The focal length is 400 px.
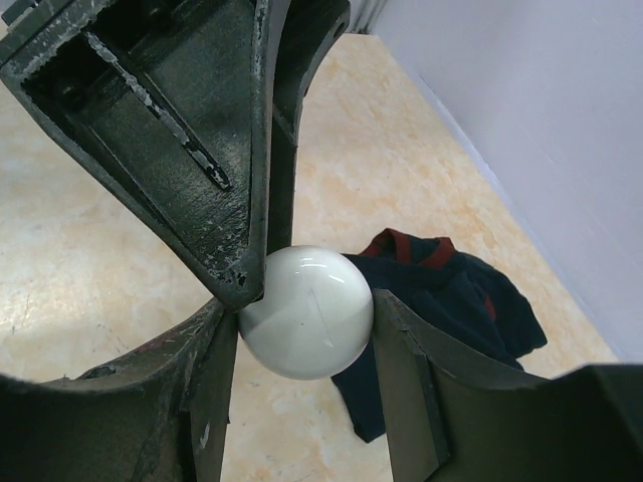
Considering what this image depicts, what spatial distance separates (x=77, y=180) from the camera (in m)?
0.388

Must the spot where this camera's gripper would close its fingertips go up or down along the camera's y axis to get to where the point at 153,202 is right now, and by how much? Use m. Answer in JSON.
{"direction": "up", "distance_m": 0.032}

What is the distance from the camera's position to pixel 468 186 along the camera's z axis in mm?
614

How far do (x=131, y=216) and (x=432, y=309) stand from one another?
304 mm

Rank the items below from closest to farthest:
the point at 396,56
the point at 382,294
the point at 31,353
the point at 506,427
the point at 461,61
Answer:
the point at 506,427, the point at 382,294, the point at 31,353, the point at 461,61, the point at 396,56

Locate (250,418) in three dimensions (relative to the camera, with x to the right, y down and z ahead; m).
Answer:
(-0.060, 0.147, 0.331)

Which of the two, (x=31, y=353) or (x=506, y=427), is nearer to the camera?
(x=506, y=427)

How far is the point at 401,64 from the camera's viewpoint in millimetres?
740

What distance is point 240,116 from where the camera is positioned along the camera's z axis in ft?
0.337

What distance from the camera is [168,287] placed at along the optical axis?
364mm

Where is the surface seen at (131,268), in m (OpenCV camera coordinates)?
(-0.175, 0.022, 0.361)

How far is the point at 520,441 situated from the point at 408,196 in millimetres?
516

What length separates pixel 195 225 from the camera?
108 millimetres

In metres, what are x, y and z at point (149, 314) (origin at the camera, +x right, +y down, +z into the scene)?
(-0.152, 0.062, 0.345)

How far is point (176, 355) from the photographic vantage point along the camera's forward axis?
8.5 centimetres

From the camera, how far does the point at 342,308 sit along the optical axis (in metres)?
0.130

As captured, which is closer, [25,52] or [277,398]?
[25,52]

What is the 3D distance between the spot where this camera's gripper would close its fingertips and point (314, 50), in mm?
100

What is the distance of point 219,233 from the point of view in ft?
0.354

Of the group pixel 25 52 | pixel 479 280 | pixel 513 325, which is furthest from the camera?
pixel 479 280

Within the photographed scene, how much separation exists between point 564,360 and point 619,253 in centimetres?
16.3

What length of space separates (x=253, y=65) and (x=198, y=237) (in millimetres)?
47

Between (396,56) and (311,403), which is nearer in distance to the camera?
(311,403)

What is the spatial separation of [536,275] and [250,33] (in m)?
0.572

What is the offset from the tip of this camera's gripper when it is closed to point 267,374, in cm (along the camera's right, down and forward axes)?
(-4.5, 9.7, 20.6)

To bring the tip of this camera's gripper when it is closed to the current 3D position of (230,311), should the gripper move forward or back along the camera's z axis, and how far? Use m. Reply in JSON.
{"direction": "back", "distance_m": 0.022}

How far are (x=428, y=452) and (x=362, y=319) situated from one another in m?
0.054
